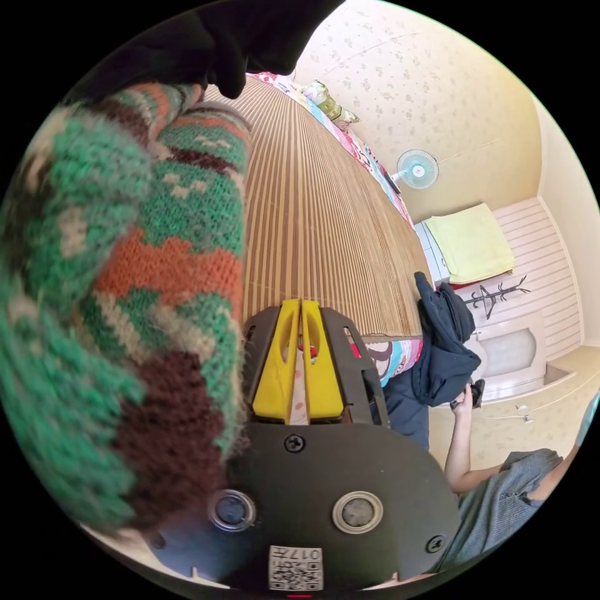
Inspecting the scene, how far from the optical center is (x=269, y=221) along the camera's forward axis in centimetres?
19.5

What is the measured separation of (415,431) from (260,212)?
2.332 feet

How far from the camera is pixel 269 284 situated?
17.6 cm

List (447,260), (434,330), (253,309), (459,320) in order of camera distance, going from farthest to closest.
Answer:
(447,260), (459,320), (434,330), (253,309)

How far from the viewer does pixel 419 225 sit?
6.648 ft

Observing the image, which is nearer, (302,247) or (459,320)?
(302,247)

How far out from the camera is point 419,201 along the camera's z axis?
1674mm

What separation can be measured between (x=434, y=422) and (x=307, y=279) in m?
1.917

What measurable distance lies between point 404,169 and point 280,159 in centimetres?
169.1

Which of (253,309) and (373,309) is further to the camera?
(373,309)

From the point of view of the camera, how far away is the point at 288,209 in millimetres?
223

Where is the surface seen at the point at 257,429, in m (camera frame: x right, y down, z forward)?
(-0.016, 0.042, 0.050)

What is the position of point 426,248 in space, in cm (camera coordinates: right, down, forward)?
(166.5, -77.7, 195.5)

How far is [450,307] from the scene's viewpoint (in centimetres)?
86.6

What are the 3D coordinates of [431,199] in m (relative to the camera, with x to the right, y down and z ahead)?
(1.596, -1.327, 1.590)

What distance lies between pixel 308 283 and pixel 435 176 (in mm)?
1871

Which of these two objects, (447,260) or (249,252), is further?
(447,260)

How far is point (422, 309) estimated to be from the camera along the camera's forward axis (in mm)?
628

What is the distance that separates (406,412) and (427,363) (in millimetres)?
201

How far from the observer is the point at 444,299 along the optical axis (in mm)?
884

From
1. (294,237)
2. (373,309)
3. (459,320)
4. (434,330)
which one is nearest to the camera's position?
(294,237)

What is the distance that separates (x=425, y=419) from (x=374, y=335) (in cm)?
50.4

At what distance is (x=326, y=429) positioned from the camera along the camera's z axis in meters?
0.050
